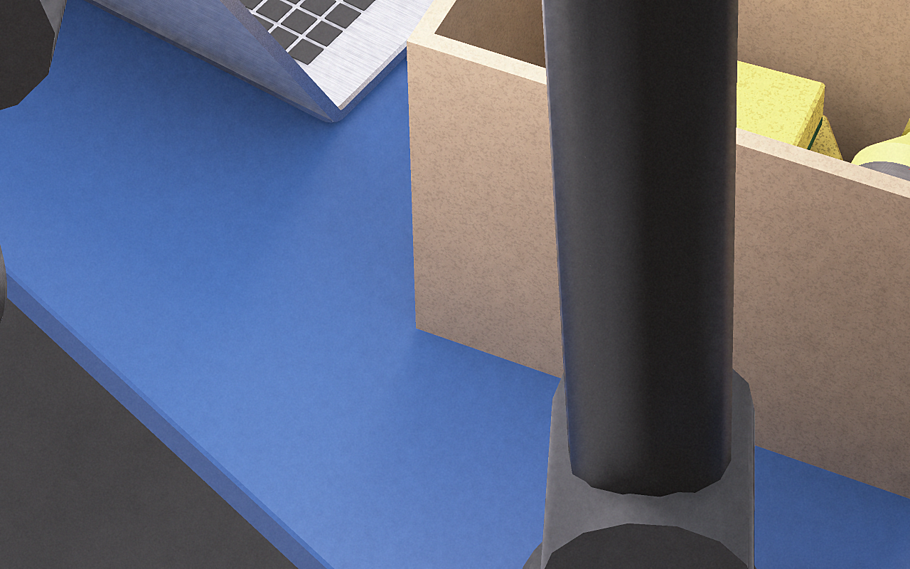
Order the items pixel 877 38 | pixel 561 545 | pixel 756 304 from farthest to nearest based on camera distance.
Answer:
pixel 877 38 → pixel 756 304 → pixel 561 545

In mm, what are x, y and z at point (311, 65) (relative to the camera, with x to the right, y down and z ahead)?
(-86, -132, 1597)

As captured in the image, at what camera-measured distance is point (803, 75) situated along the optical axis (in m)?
1.483

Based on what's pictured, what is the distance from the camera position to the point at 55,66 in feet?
5.300

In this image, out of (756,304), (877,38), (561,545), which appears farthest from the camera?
(877,38)

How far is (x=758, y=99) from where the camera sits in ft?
4.659

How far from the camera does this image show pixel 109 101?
159.5 cm

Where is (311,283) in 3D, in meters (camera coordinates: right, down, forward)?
(-0.081, -0.001, 1.499)

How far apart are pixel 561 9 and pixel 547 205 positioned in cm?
37.5

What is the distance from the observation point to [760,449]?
141.9 cm

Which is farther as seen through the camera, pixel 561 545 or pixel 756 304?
pixel 756 304

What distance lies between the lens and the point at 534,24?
4.822 ft

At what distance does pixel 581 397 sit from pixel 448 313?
12.10 inches

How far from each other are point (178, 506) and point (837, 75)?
1.177m

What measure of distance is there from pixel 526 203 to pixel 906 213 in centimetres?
20.8

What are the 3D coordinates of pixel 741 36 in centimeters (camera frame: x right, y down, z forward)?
(16.0, -13.8, 148.1)

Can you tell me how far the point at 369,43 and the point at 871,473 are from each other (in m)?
0.422

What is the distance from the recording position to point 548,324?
1.423m

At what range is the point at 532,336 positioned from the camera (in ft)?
4.714

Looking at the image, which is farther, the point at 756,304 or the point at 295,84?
the point at 295,84

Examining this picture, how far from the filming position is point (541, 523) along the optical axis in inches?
54.68

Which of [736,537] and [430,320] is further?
[430,320]

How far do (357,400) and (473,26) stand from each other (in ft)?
0.717
